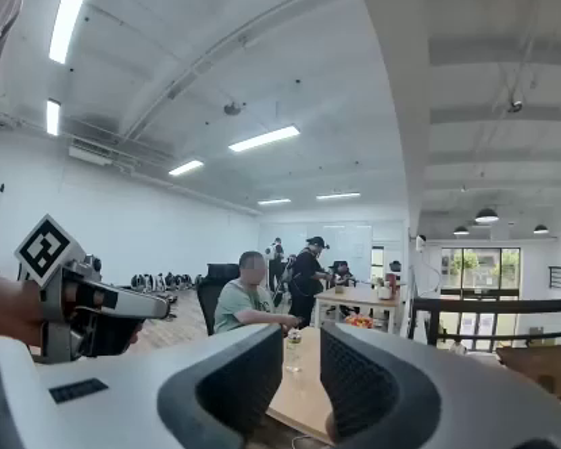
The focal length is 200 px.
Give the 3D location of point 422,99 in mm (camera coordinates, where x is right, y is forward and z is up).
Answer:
(772, 869, 709)

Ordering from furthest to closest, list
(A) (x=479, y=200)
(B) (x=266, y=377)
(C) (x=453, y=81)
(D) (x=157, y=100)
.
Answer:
1. (A) (x=479, y=200)
2. (D) (x=157, y=100)
3. (C) (x=453, y=81)
4. (B) (x=266, y=377)

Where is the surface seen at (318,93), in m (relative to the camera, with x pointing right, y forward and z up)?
(0.544, 2.797, 2.020)

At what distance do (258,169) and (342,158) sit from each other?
2408mm

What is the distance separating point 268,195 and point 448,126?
547.9 centimetres

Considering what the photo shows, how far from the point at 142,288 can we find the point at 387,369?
5919 millimetres

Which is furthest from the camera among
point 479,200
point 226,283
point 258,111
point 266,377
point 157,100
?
point 479,200

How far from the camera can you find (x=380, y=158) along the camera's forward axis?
14.510ft

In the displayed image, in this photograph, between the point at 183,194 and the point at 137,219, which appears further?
the point at 183,194

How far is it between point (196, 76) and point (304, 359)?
3.226 metres

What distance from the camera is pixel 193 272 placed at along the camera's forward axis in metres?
5.757

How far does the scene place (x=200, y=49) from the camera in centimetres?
194.1

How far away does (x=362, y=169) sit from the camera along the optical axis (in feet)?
16.282

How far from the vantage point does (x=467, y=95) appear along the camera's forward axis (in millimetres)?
1982

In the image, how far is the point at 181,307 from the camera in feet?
13.708

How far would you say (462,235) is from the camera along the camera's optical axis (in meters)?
5.265

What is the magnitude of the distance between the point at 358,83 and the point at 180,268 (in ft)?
19.458

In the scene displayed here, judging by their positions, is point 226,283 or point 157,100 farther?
point 157,100

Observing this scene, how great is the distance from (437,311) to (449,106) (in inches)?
128.97

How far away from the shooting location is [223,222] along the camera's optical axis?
6.560 metres

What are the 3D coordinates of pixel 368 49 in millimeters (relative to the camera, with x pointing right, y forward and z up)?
(998, 1868, 2130)

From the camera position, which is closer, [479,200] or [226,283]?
[226,283]

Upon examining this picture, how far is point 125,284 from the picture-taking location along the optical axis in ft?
14.136
